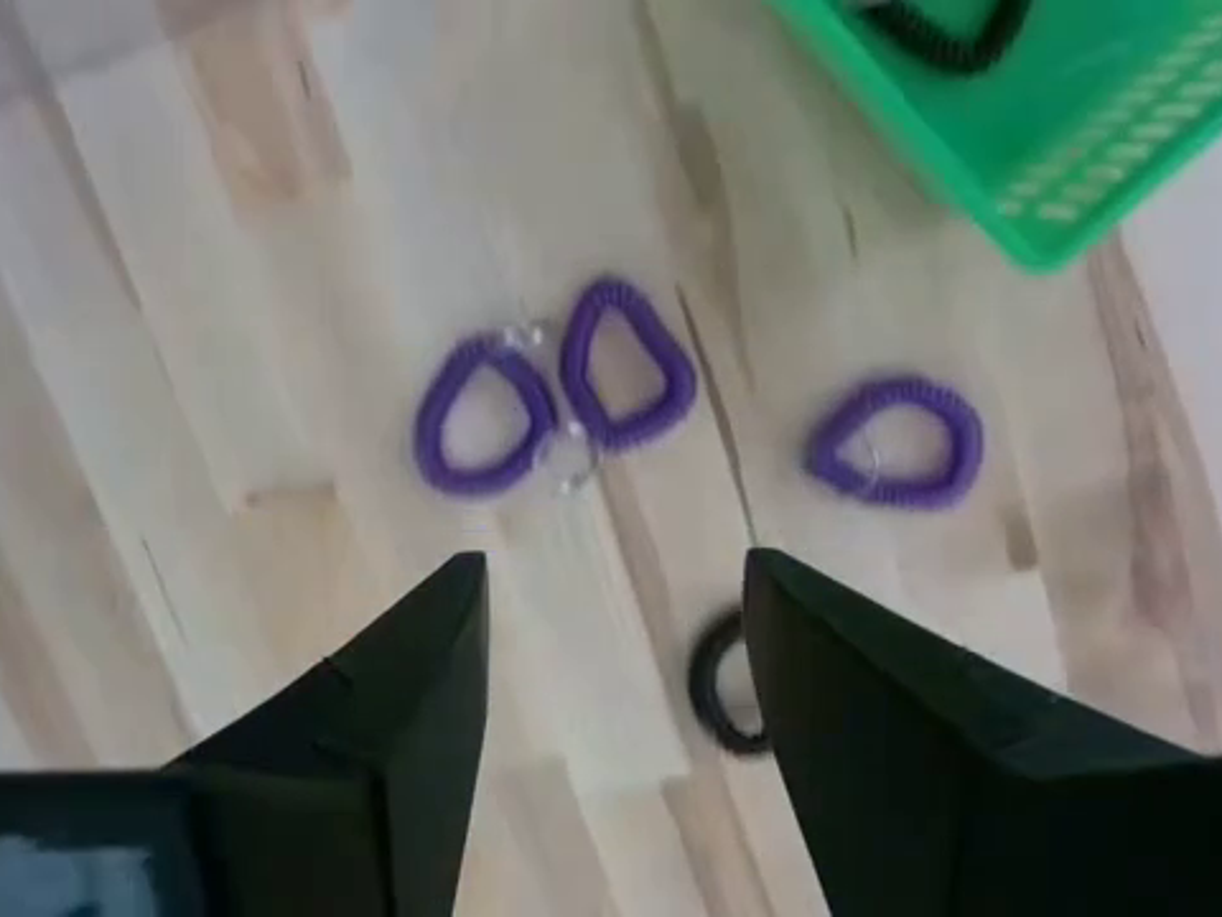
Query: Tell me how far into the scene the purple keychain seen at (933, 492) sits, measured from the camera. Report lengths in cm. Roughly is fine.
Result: Roughly 27 cm
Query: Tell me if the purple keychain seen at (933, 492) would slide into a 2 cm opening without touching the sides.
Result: No
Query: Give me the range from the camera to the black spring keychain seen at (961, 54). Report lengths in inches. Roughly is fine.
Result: Roughly 9 in
